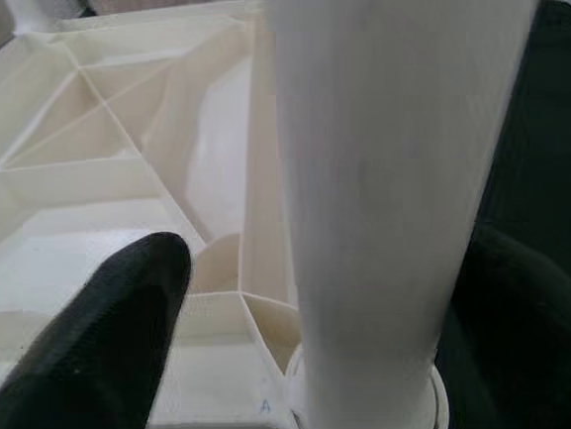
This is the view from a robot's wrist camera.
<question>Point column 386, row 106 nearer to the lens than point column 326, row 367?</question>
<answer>Yes.</answer>
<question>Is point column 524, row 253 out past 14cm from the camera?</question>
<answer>No.</answer>
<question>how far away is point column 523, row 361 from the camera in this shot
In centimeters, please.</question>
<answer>Around 7.0cm.</answer>
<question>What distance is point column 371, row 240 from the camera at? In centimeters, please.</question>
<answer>Around 6.4cm.</answer>
